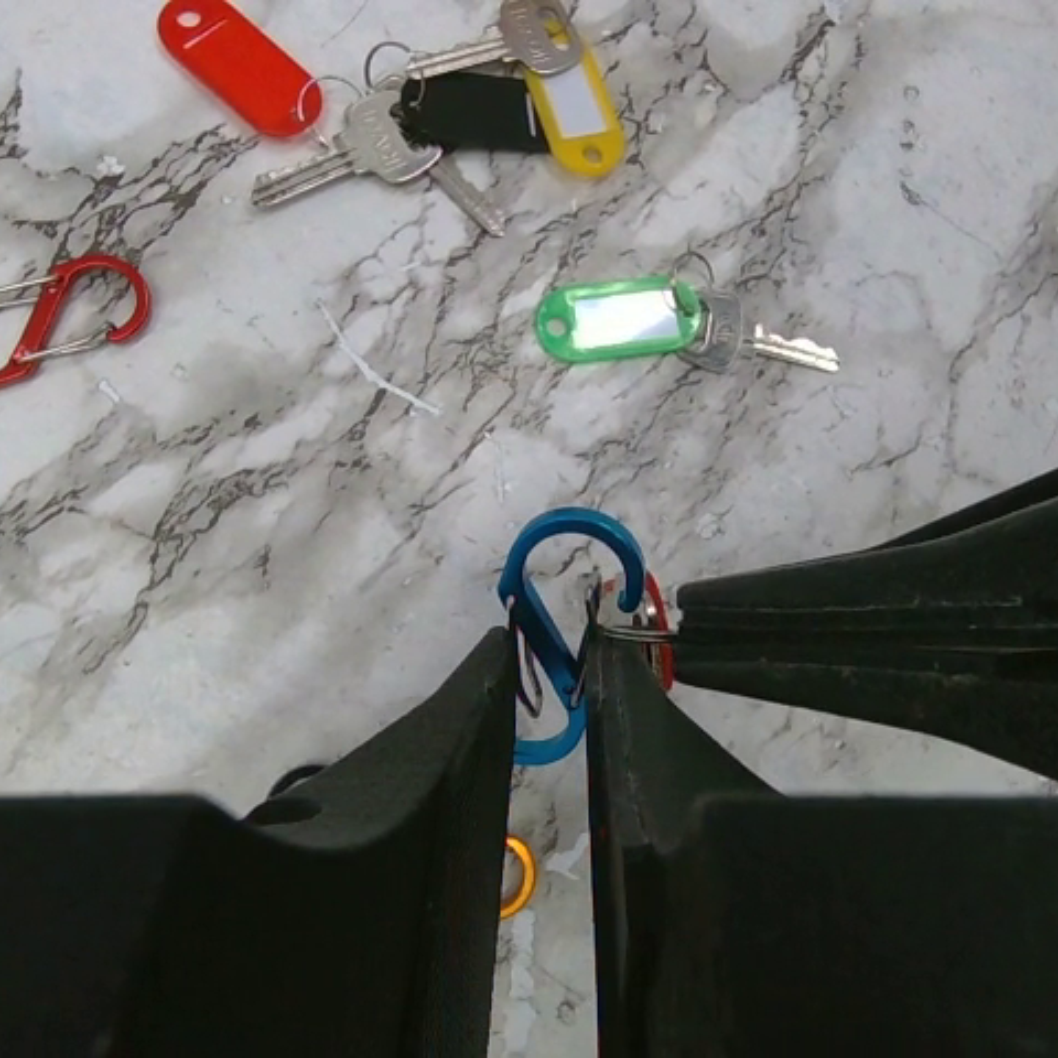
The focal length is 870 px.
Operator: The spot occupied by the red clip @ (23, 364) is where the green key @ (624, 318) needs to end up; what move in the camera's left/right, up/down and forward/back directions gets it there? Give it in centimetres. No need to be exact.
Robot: left: 15 cm, down: 2 cm, back: 4 cm
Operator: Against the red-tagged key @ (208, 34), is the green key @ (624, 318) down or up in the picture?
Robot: down
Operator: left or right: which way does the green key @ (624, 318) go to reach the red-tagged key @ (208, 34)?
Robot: left
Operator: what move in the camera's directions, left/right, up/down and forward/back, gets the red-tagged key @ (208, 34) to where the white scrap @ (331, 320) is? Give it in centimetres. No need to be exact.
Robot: right: 3 cm, down: 8 cm, forward: 0 cm
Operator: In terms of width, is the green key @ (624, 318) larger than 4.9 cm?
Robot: no
